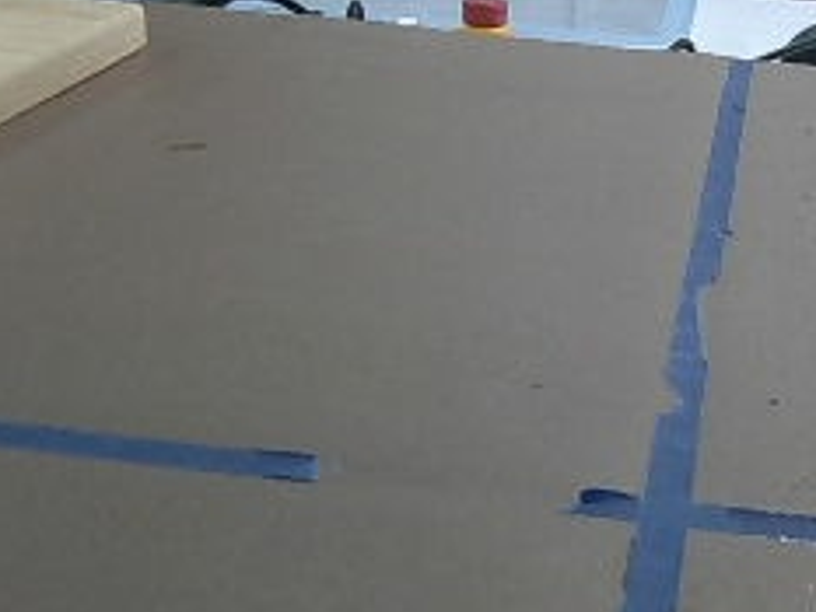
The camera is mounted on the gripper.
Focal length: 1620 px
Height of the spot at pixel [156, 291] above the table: 0.0 inches
